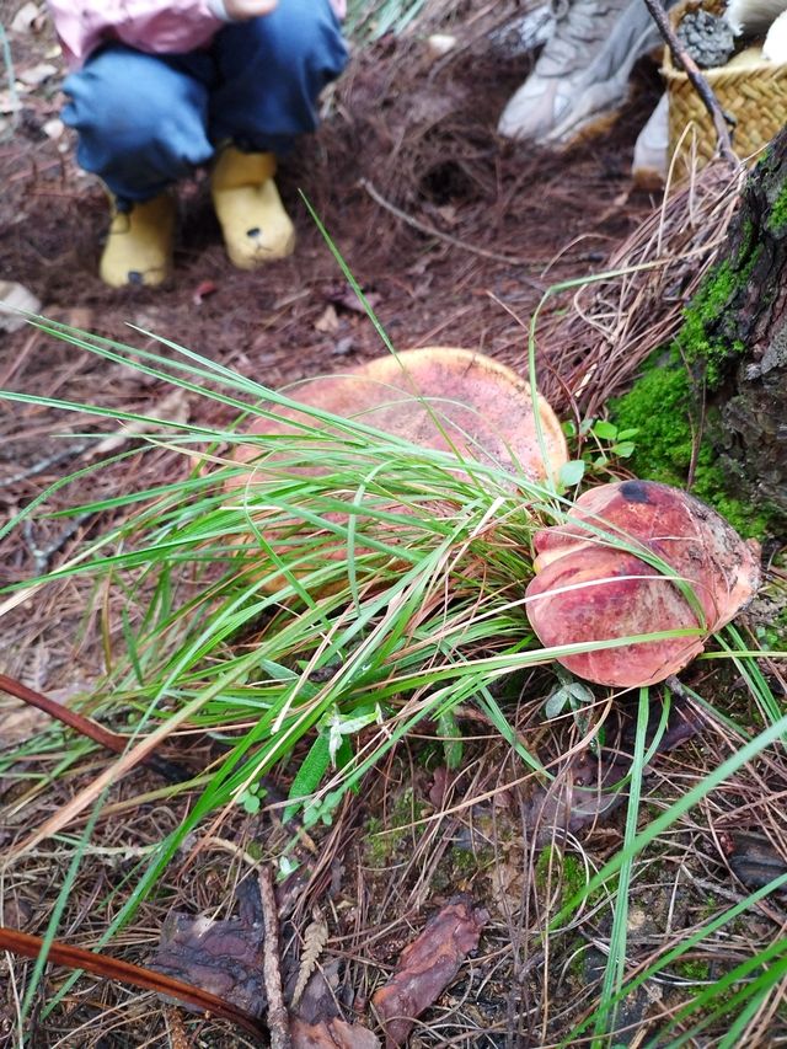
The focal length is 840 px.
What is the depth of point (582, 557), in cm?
43.7
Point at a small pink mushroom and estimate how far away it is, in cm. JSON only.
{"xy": [635, 584], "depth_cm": 42.4}
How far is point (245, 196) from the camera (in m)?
0.950
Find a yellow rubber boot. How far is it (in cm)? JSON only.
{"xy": [251, 208], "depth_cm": 94.8}
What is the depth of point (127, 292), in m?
0.942
